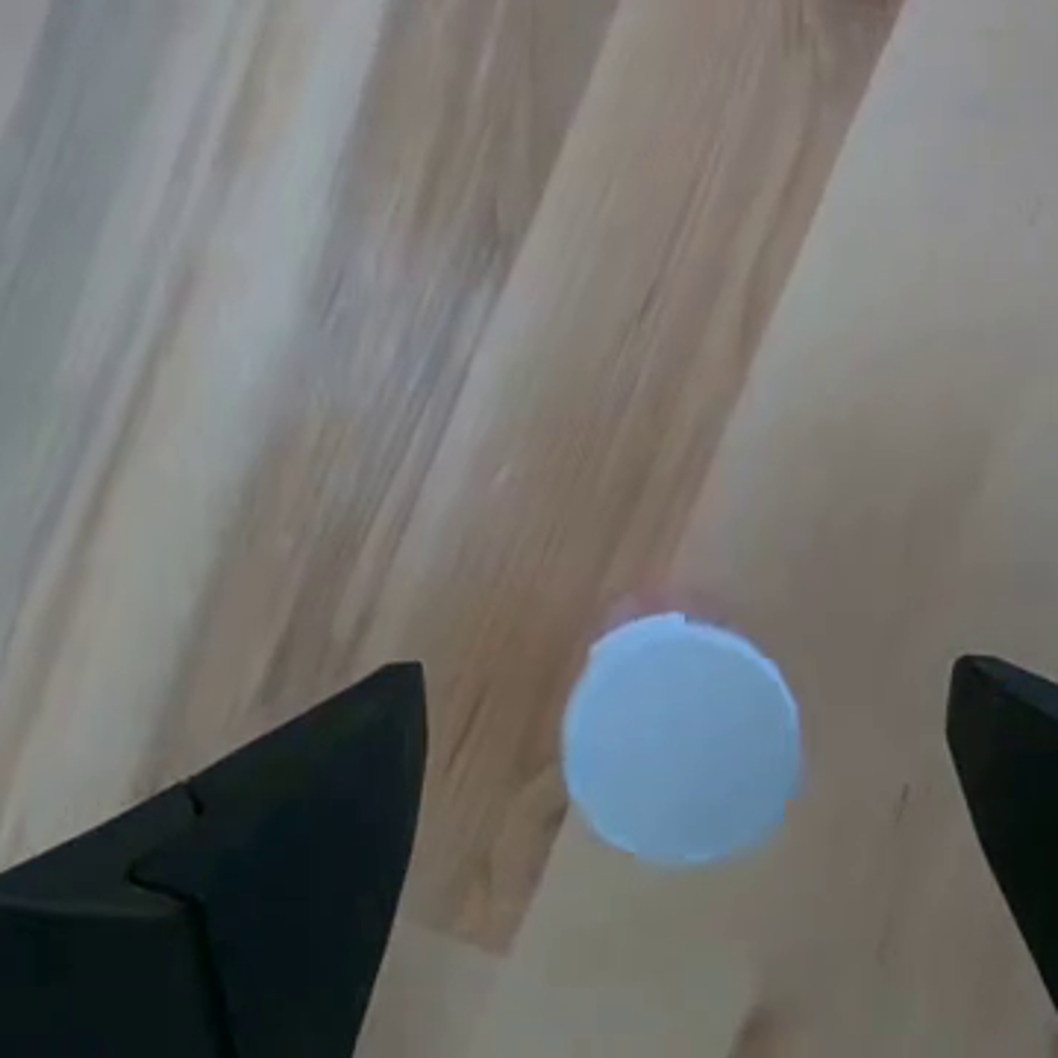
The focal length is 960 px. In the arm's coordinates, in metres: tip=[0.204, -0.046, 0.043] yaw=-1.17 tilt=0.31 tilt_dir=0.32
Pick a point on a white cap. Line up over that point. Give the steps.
White cap: pixel (683, 750)
Spot straight below the gripper: (686, 700)
Error right in the image ≈ 0.000 m
Error up in the image ≈ -0.005 m
Image right, in the arm's axes = (cos(yaw), sin(yaw)) = (cos(-1.17), sin(-1.17)) = (0.390, -0.921)
Image up, in the arm's axes = (-sin(yaw), cos(yaw)) = (0.921, 0.390)
Move = error right * image right + error up * image up = 0.000 * (0.390, -0.921) + (-0.005) * (0.921, 0.390) = (-0.005, -0.002) m
Target = tip + move = (0.204, -0.046) + (-0.005, -0.002) = (0.199, -0.048) m
Distance to move = sqrt((-0.005)^2 + (-0.002)^2) = 0.005 m
Lined up before moving (within 0.02 m)? 0.005 < 0.02, so yes
